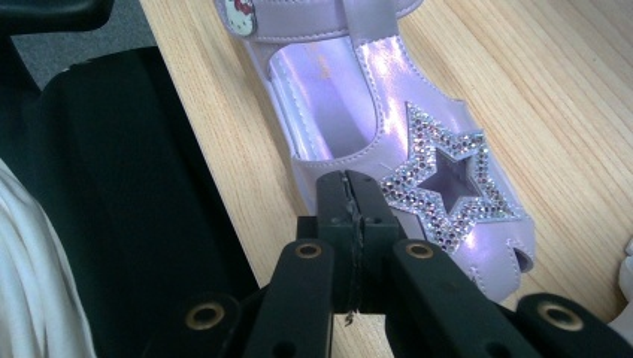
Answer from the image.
[request] How far from the camera would you say the surface at (164, 45) is, in centimeters? Answer in JSON.
[reply] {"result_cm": 16.8}
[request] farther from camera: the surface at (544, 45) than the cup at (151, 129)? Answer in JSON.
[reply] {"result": null}
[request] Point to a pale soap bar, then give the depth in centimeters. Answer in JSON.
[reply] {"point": null, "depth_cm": null}
[request] Please identify which of the surface at (144, 49) and the surface at (106, 342) is nearest the camera. Answer in JSON.
[reply] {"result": "surface at (106, 342)"}
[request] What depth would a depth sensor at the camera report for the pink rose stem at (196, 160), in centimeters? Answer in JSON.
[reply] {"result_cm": null}
